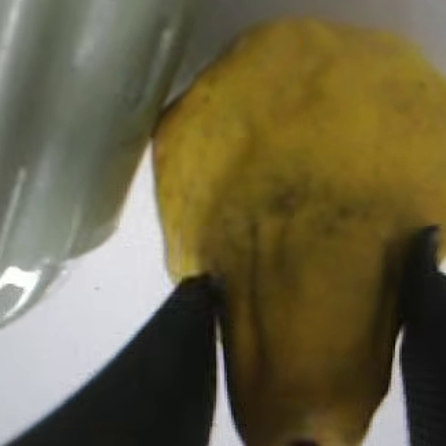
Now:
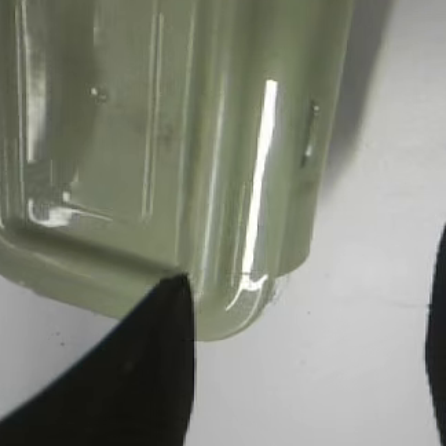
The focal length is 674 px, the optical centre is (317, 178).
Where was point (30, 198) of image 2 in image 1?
out of view
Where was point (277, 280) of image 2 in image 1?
[66, 262]
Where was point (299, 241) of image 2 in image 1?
[108, 213]
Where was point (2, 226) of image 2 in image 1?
out of view
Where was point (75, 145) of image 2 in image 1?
out of view
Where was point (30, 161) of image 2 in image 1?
out of view
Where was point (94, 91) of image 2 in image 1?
out of view
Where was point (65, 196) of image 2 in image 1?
out of view
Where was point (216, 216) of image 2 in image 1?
out of view
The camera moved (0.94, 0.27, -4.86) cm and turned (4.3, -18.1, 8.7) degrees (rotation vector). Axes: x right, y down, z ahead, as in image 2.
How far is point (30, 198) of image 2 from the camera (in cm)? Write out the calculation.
In image 1: out of view, so can't triangulate
Estimated depth ≈ 19.5 cm
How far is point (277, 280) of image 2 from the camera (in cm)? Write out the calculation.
In image 1: (66, 262)
Lens distortion: small
Corrected for the turn = (66, 262) rotated by (-4.3, 18.1, -8.7) degrees = (306, 327)
Disparity in y = 327 - 280 = 47 px
Pixels from centre = 327 - 178 = 149 px
Depth = (focal length * move down - pixels from centre * move ahead) / disparity = (674 * 0.27 - 149 * (-4.86)) / 47 = (181.98 - (-724.14)) / 47 = 906.12 / 47 = 19.3 cm
